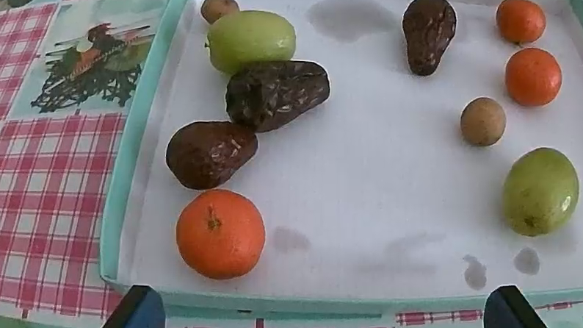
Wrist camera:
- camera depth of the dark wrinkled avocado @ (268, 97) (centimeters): 22.1
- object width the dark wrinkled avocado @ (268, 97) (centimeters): 3.4
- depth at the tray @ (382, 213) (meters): 0.217
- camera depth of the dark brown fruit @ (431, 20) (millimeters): 255
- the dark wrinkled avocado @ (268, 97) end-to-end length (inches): 2.1
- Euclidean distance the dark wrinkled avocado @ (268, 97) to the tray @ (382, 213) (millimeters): 80
